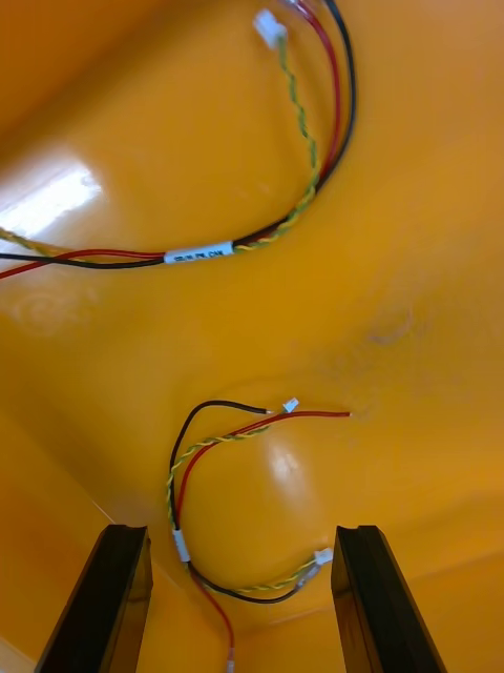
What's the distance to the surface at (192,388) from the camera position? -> 6.7 in
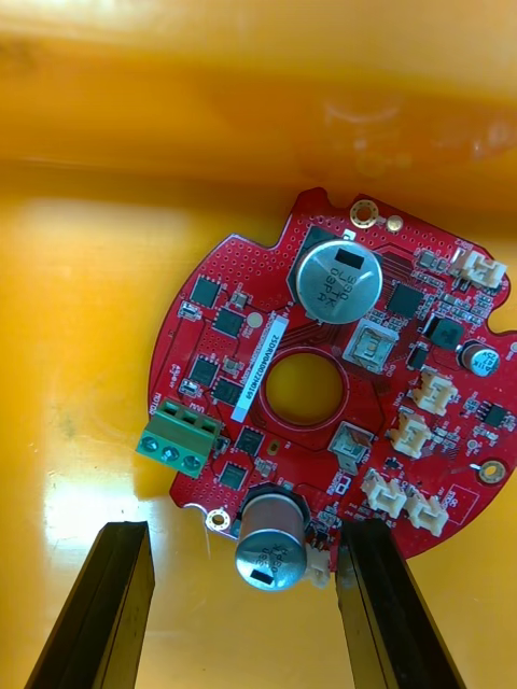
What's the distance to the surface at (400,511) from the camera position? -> 4.3 in
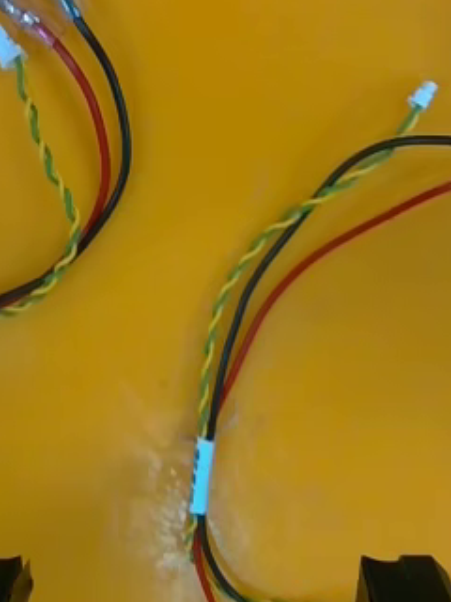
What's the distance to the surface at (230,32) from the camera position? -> 5.9 in
